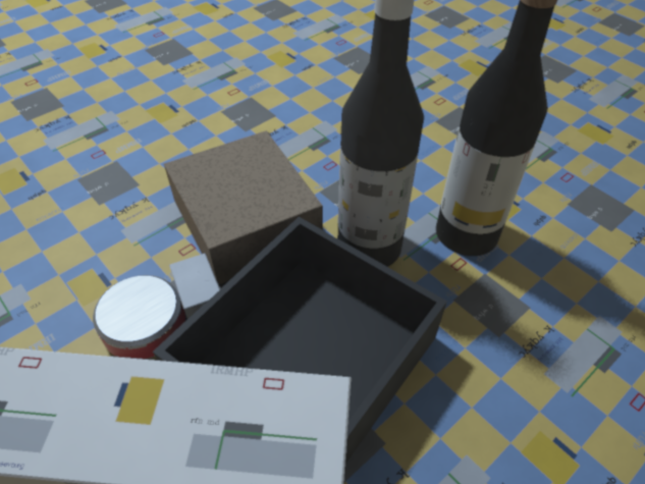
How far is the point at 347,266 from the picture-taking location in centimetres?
57.1

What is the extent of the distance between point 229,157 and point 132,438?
1.522 ft

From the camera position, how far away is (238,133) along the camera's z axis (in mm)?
778

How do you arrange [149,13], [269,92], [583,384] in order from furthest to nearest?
[149,13] > [269,92] > [583,384]

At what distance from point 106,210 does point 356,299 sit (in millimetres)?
331

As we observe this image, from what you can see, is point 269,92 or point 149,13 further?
point 149,13

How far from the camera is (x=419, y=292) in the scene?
1.708ft

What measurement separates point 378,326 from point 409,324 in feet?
0.104

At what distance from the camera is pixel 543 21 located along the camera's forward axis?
44.3 cm

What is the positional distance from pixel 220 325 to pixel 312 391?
0.320 metres

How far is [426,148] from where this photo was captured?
2.491 ft

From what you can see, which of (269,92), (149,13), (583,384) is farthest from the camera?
(149,13)

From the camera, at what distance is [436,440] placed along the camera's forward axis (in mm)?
494

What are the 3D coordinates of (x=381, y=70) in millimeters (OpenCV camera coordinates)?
(49, -141, 453)

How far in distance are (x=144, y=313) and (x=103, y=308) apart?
0.042 m

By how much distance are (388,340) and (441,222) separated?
6.30 inches

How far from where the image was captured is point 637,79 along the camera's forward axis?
87.0 cm

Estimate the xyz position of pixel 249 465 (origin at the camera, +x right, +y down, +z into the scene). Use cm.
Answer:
(-2.9, 8.8, 21.6)

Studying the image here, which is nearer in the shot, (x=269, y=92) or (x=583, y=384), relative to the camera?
(x=583, y=384)

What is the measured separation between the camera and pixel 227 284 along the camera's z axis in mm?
525

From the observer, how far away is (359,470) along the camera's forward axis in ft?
1.567

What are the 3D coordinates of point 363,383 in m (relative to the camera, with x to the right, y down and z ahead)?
(0.039, 0.137, 0.527)
